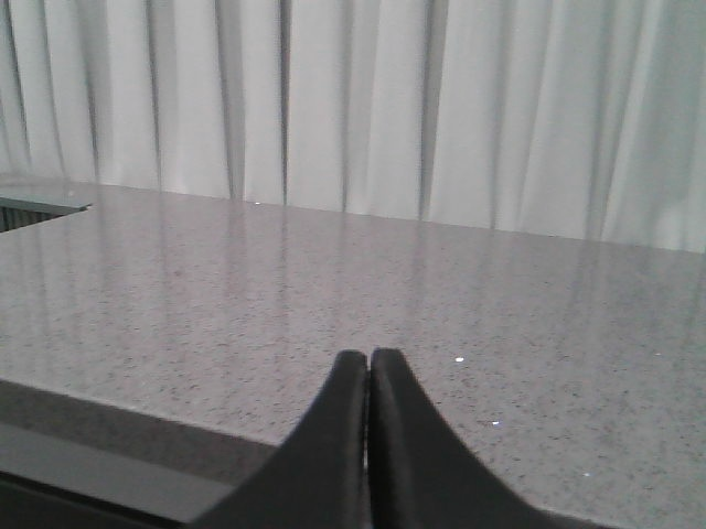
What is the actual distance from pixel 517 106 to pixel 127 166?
2.377 ft

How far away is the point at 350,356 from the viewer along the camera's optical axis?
4.48 inches

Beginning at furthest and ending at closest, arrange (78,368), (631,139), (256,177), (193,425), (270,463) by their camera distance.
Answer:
(256,177) > (631,139) > (78,368) > (193,425) > (270,463)

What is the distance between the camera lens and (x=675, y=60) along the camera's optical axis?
763 mm

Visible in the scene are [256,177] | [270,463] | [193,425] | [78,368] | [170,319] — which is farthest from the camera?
[256,177]

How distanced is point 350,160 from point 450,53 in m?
0.239

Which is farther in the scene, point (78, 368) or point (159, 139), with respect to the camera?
point (159, 139)

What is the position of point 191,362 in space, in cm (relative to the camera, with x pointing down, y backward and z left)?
(9.2, -41.7, 11.4)

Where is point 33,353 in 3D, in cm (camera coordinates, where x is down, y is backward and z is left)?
(8.5, -42.0, 23.4)

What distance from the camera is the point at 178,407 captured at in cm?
35.8

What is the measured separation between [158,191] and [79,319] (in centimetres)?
60.6

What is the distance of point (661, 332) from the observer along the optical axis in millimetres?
516

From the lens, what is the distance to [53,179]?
1.109 m

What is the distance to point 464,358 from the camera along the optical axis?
1.456ft

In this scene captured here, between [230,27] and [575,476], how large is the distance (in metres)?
0.888

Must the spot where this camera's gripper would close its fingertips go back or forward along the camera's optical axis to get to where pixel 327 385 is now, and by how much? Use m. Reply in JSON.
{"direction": "back", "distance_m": 0.022}

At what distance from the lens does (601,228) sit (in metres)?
0.845

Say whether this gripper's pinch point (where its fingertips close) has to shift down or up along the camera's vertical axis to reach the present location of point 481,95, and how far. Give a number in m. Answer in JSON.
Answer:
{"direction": "up", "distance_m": 0.256}

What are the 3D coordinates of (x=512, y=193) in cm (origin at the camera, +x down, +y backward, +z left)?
(-7.7, -87.3, -27.4)

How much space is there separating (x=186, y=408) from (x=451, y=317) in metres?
0.269

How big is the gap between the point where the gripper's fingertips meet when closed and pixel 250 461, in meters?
0.244

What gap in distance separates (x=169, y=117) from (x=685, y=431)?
36.76 inches

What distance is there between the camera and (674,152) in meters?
0.797

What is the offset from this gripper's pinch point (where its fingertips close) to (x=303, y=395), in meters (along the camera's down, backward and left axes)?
(0.077, -0.259, 0.026)

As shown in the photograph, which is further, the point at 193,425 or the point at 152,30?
the point at 152,30

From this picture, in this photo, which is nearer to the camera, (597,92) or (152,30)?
(597,92)

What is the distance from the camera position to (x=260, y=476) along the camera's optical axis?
71 millimetres
